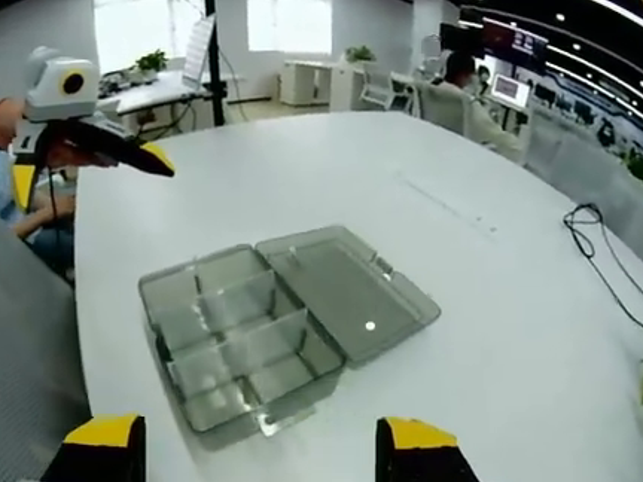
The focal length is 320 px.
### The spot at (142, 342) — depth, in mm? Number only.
239

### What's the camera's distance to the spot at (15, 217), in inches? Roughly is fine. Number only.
25

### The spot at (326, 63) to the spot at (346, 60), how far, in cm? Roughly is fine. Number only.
44

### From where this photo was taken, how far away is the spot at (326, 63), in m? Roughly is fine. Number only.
4.18

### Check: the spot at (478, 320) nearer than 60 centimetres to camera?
Yes

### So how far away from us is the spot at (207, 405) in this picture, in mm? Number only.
203

